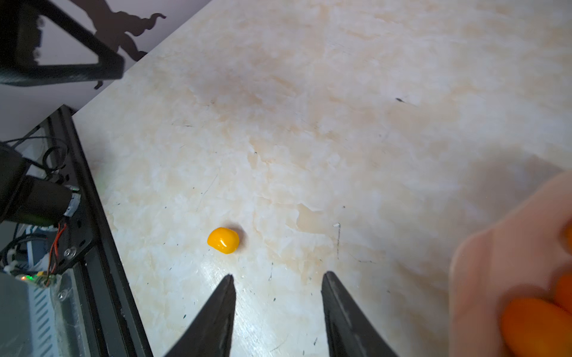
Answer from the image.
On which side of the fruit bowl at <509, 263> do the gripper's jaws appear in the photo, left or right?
left

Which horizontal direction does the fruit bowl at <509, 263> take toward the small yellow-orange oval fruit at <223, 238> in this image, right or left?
left

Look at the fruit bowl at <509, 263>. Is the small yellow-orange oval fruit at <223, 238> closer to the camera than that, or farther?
farther

